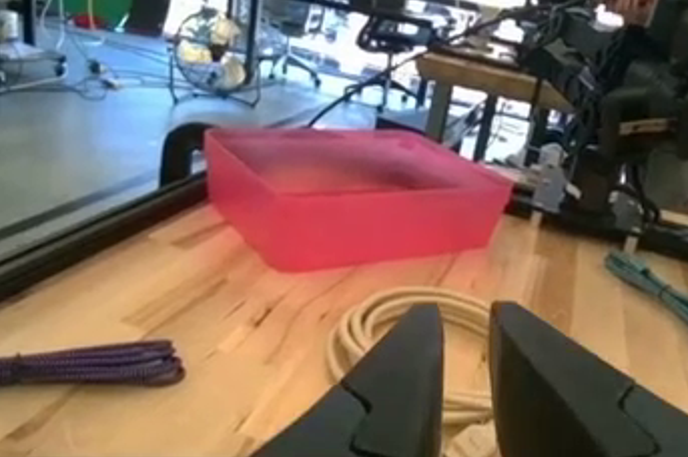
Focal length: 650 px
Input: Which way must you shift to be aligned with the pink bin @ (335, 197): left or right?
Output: left
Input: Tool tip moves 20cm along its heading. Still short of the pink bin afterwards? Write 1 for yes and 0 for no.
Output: 1
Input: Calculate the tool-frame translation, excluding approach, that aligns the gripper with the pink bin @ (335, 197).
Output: left by 6.8cm; down by 9.6cm
